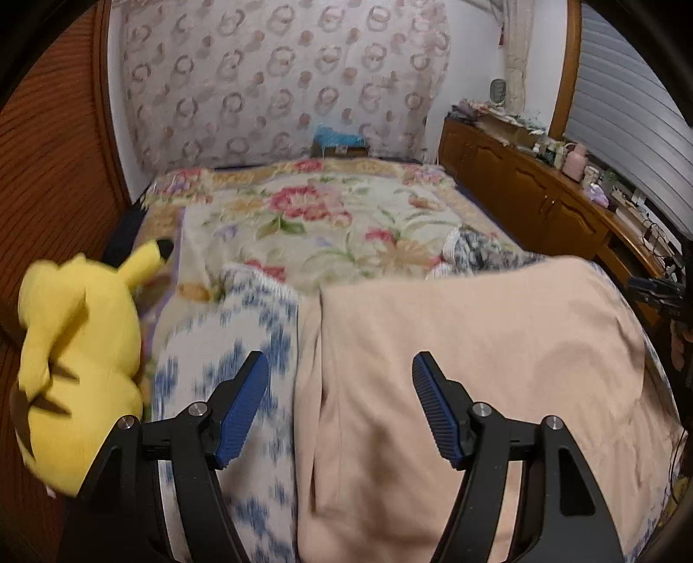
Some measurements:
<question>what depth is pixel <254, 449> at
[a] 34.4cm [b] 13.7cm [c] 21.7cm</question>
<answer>b</answer>
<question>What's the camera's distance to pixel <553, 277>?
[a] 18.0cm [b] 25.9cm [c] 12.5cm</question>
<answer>b</answer>
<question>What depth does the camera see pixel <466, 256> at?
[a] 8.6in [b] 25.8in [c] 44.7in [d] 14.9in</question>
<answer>b</answer>
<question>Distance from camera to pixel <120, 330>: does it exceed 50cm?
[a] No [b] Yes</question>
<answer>a</answer>
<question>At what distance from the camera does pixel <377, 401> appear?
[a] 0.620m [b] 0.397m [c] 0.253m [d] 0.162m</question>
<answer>d</answer>
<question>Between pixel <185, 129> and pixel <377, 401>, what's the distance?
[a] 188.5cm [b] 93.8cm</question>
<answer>a</answer>
